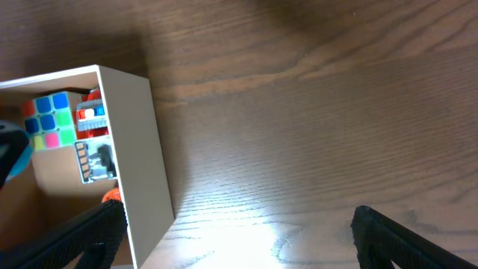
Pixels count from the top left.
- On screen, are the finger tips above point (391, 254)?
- Yes
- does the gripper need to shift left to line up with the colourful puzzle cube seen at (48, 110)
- Yes
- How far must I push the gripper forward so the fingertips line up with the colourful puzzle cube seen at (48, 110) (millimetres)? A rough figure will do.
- 167mm
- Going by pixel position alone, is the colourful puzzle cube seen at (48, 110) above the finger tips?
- Yes
